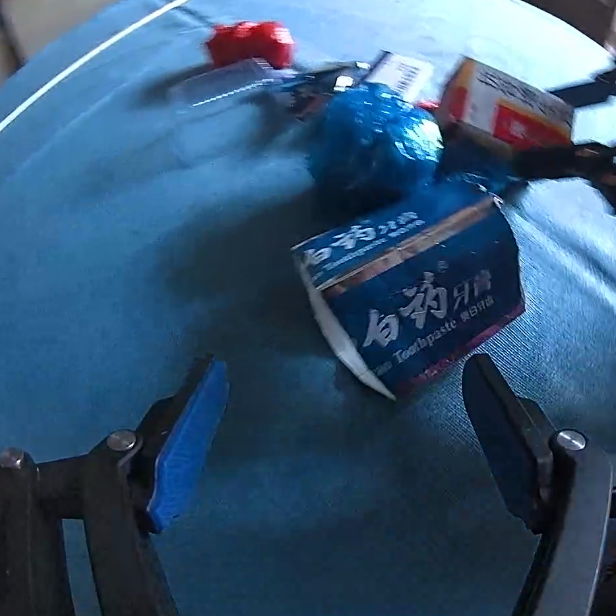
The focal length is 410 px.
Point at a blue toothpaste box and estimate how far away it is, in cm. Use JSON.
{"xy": [410, 285], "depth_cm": 16.2}
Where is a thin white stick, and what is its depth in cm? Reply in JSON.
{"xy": [183, 0], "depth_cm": 48.1}
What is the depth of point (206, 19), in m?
0.42
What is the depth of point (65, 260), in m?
0.21
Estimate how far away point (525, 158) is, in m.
0.19
